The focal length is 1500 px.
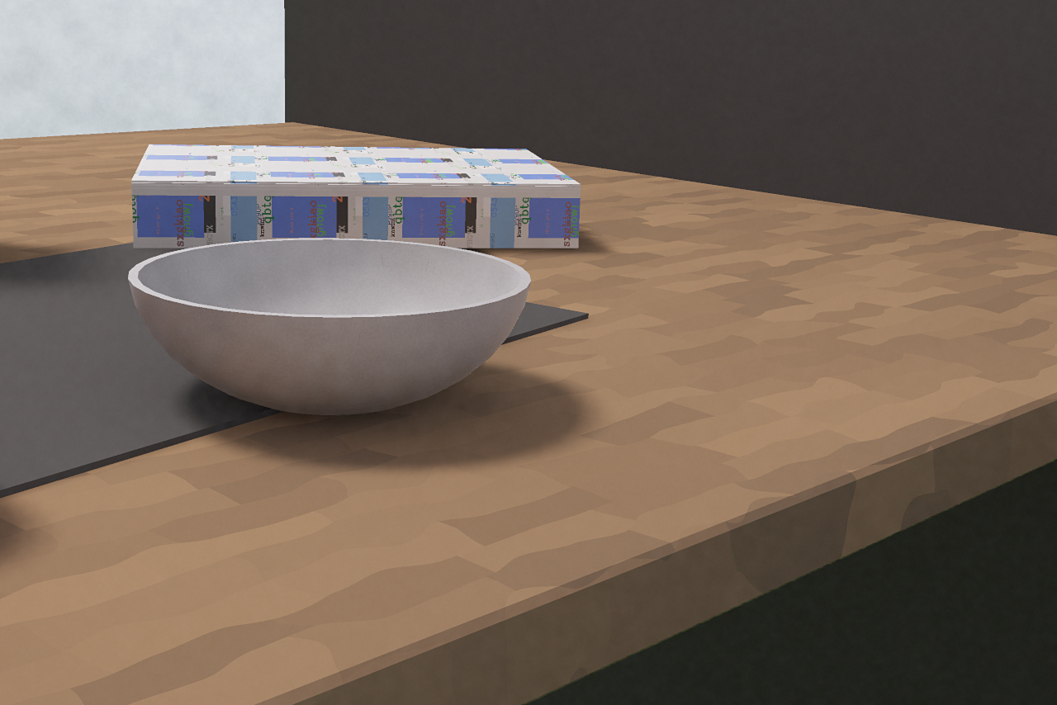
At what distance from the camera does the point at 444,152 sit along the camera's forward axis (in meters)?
0.91

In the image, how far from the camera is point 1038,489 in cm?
93.8

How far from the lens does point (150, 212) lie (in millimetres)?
750

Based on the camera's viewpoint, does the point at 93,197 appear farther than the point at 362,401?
Yes

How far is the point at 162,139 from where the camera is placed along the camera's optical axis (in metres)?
1.23

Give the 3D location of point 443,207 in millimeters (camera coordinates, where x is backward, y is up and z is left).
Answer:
(-777, 75, 44)

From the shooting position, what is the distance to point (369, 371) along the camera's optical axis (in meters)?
0.45

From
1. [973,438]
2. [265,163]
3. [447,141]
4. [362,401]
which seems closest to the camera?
[362,401]

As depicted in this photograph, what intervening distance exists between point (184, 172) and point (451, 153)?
0.596ft

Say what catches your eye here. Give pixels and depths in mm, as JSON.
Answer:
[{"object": "book", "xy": [352, 196], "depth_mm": 767}]

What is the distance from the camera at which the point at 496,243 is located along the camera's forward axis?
78.7cm

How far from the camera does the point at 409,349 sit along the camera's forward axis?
1.479 ft

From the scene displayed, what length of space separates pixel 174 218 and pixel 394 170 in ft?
0.41

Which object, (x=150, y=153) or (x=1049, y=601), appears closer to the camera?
(x=150, y=153)

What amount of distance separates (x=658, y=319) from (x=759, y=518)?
0.781 ft

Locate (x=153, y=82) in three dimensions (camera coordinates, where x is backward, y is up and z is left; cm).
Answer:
(-270.4, 48.7, 67.7)

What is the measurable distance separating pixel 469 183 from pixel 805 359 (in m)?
0.25

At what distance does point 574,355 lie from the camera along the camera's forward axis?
0.58 metres
